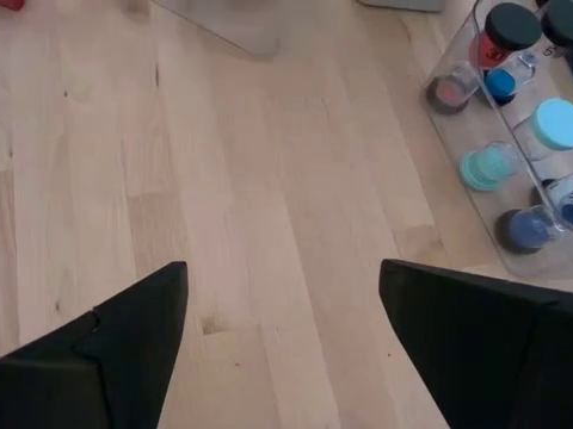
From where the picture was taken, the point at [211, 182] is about 36 cm away.
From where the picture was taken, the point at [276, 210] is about 36 cm away.
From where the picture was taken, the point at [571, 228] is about 33 cm away.
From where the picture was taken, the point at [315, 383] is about 32 cm away.
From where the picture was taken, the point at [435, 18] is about 48 cm away.
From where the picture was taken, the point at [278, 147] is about 38 cm away.
